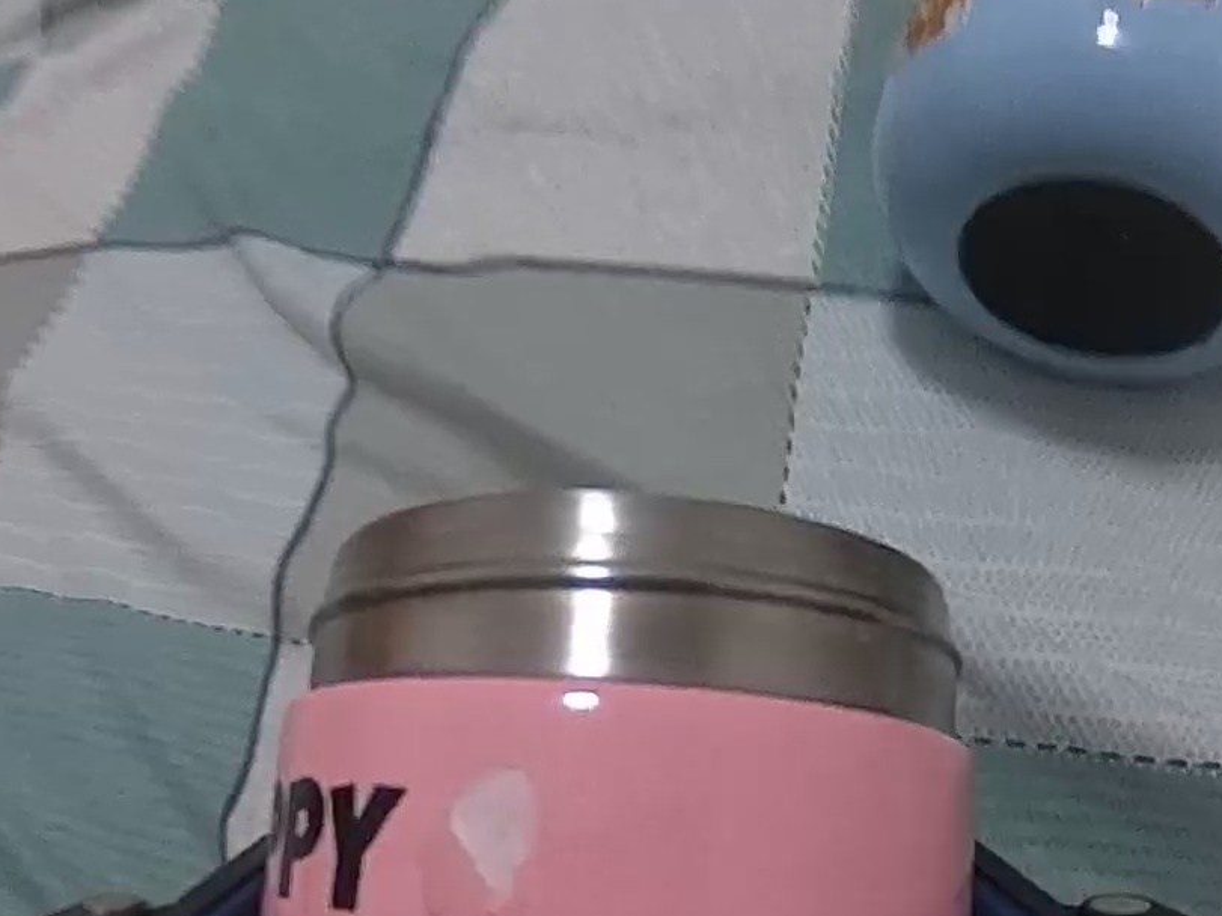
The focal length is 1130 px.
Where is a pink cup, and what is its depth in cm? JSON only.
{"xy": [626, 800], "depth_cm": 8.4}
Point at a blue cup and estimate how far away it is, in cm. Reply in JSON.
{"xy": [1103, 142], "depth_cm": 14.8}
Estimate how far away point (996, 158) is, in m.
0.158
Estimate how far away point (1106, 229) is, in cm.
16.1
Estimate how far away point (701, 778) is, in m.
0.085
